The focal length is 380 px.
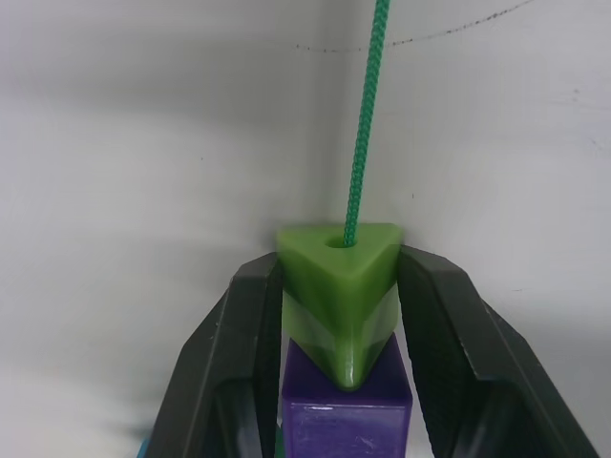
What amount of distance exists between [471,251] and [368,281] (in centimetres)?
3.6

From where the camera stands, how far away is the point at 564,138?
8.6 centimetres

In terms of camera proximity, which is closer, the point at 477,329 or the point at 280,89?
the point at 477,329

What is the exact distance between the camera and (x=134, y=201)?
0.106m

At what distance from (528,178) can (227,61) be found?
0.255 ft

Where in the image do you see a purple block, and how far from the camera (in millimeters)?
[346, 411], 86 millimeters

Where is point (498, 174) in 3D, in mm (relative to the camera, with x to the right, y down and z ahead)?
(47, -13, 91)

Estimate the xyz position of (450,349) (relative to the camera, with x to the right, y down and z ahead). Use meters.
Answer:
(0.025, 0.021, 0.064)

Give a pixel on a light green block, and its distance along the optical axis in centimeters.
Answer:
(341,287), 7.9 centimeters

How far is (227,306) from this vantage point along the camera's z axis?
0.068m

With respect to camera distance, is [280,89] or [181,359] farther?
[280,89]

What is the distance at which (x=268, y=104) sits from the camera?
0.092 metres

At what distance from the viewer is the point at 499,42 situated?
0.260 ft

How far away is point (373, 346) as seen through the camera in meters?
0.090

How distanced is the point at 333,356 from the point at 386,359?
1.7 cm

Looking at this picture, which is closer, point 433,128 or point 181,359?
point 181,359

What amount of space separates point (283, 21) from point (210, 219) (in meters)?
0.054

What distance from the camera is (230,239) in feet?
0.351

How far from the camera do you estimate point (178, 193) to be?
0.104m
